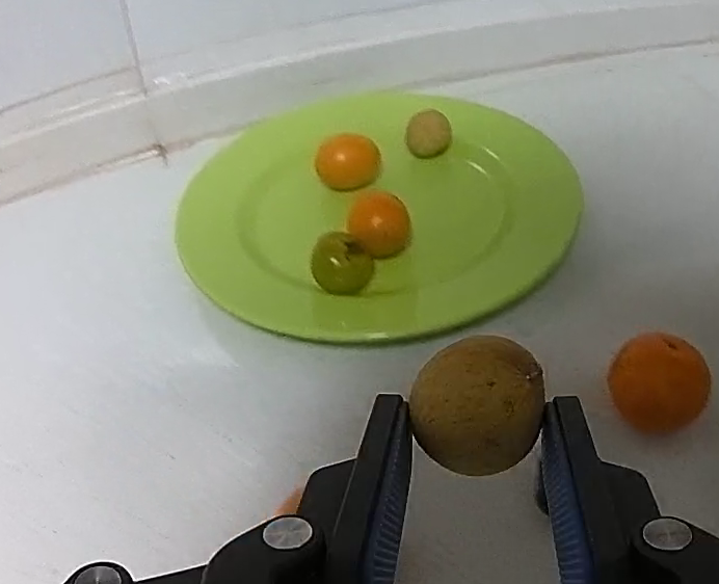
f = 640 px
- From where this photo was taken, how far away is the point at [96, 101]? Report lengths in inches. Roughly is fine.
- 16 in
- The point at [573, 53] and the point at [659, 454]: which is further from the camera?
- the point at [573, 53]
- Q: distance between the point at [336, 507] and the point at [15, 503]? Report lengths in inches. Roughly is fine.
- 9 in
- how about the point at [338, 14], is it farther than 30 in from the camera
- nope
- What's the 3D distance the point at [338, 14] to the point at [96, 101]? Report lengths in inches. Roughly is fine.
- 7 in
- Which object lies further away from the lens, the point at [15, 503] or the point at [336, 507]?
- the point at [15, 503]
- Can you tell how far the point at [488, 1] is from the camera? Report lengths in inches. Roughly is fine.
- 18 in
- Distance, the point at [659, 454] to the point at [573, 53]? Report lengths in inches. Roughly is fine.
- 15 in
